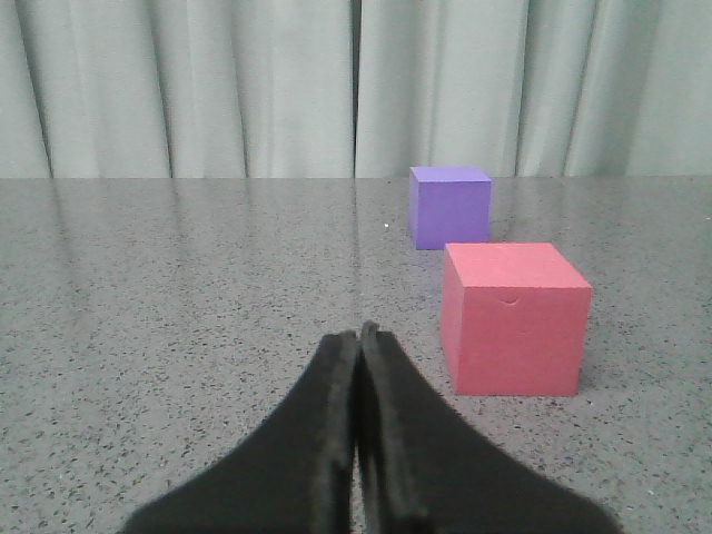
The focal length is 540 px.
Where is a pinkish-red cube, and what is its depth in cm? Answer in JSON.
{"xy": [515, 299], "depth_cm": 25.6}
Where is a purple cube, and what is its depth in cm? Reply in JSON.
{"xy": [451, 197], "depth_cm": 45.0}
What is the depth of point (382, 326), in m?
0.341
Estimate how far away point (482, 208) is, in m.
0.455
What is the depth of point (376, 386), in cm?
9.3
